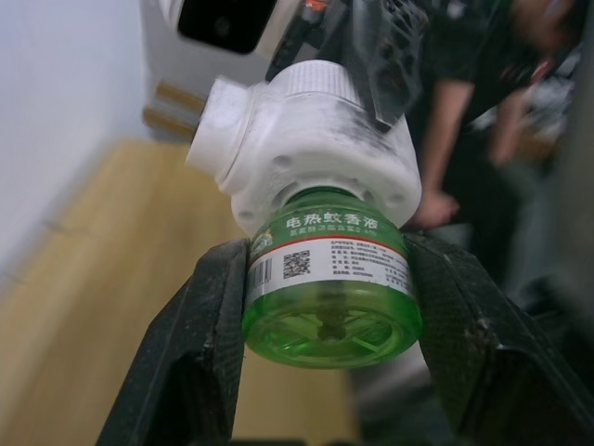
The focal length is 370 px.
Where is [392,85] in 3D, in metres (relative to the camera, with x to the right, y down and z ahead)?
(0.027, -0.039, 0.103)

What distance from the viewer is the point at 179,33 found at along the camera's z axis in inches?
6.23

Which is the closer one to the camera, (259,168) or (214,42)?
(259,168)

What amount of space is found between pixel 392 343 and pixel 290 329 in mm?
23

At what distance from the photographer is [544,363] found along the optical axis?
54mm

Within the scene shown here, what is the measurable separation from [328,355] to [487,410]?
0.037 metres

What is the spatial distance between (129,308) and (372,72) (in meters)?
0.276

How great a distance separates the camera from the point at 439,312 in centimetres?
7.2

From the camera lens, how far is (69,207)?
379 millimetres

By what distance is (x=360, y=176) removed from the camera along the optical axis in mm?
97

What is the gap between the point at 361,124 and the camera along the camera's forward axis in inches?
3.78

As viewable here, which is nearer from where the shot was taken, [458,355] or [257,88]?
[458,355]

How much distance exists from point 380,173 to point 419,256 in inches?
1.01

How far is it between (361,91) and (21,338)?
0.954ft

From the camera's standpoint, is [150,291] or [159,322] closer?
[159,322]

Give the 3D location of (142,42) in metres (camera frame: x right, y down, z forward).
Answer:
(-0.278, -0.325, 0.653)

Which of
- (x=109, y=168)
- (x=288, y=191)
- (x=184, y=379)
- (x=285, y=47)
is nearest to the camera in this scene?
(x=184, y=379)

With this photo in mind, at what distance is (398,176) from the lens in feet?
0.318

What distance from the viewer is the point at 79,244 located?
0.340 m

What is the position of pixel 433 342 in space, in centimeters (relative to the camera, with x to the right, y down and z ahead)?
(2.8, 2.4, 7.4)

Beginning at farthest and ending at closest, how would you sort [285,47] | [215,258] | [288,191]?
[285,47]
[288,191]
[215,258]

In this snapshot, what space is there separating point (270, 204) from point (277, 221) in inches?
1.03

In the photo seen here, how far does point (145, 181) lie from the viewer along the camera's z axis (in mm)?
446
